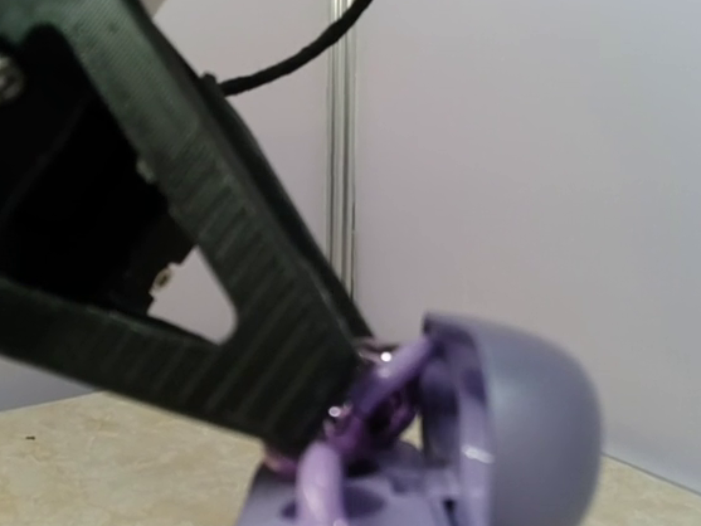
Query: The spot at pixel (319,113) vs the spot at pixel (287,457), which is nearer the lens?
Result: The spot at pixel (287,457).
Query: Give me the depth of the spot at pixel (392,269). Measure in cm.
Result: Around 92.8 cm.
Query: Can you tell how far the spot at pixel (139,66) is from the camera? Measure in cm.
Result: Around 7.8 cm.
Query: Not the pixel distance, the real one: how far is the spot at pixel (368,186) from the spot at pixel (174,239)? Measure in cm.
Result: Around 82.3 cm.
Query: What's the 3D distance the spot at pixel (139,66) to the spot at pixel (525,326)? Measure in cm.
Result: Around 71.0 cm.
